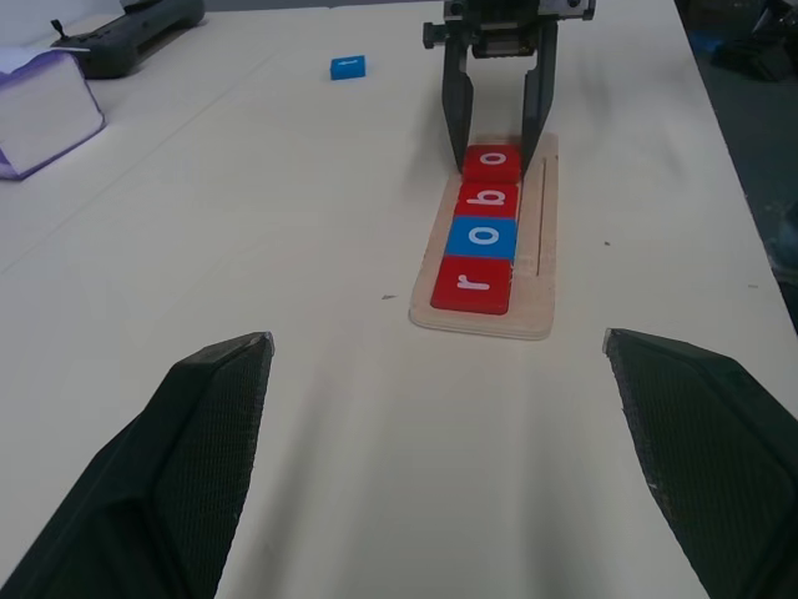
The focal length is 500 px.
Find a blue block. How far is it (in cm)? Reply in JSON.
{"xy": [348, 66], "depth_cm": 47.4}
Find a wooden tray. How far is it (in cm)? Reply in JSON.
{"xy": [545, 237], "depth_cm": 27.8}
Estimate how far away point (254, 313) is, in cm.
26.1
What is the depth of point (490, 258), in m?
0.261
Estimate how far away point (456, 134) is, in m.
0.316
